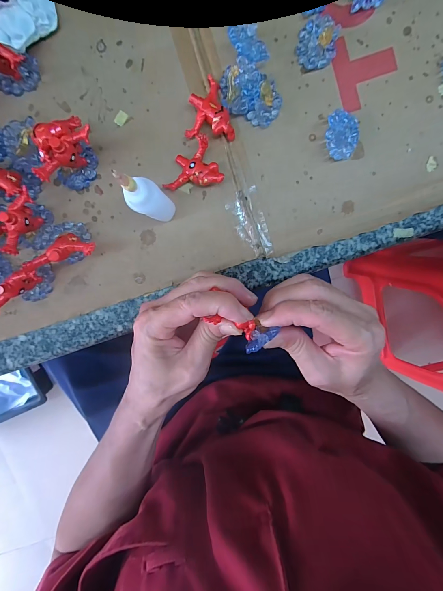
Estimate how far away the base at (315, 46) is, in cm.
22.8
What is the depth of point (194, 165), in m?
0.226
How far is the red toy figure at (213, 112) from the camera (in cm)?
22.8
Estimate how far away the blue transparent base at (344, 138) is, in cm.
23.4
